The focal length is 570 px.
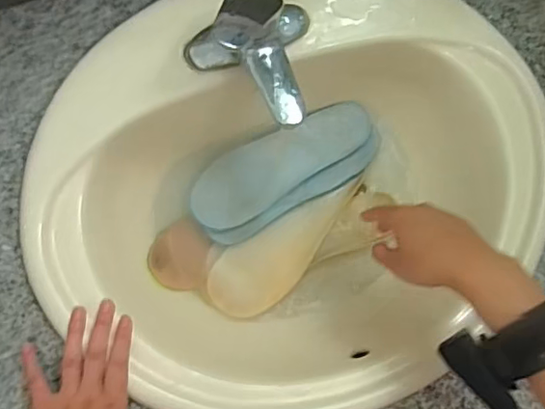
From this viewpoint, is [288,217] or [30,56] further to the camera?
[288,217]

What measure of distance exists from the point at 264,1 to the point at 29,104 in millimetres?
251

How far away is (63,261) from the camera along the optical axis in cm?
53.4

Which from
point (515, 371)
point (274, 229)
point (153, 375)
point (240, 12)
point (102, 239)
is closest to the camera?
point (515, 371)

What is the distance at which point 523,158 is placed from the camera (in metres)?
0.584

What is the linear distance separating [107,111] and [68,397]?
26.2 cm

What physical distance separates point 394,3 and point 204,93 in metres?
0.219

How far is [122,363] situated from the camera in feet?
1.702

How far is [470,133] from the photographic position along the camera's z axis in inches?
24.31

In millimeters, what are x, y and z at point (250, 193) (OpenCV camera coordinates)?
(-26, -13, 656)

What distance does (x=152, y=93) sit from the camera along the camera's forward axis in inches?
21.87

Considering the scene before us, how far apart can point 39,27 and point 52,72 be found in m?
0.048

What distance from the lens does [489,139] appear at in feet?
1.981

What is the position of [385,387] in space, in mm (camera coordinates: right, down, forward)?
(110, 178, 554)

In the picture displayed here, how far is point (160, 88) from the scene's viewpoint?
0.557 metres

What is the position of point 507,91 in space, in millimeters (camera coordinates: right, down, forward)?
(243, -117, 589)

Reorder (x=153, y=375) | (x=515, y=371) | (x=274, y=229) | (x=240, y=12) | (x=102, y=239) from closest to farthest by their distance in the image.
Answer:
(x=515, y=371) < (x=240, y=12) < (x=153, y=375) < (x=102, y=239) < (x=274, y=229)

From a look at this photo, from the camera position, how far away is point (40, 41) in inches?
22.37

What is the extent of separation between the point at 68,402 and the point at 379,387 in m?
0.285

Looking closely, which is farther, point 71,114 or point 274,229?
point 274,229

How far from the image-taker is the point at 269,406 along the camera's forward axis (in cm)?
54.1

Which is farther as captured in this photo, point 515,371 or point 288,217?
point 288,217

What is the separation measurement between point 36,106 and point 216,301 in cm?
27.6
